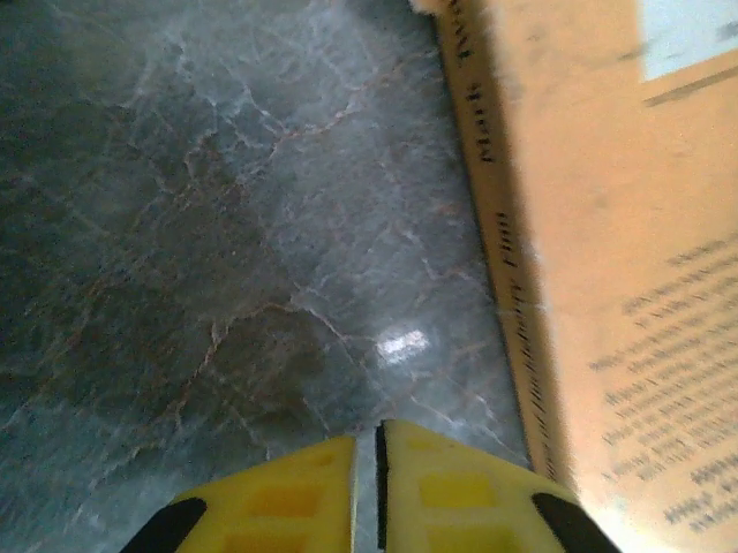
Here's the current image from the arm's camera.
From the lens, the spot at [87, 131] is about 2.7 in away.
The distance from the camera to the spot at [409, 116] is 3.3 in.
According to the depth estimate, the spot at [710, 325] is 3.7 in from the camera.
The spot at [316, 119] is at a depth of 3.1 in.
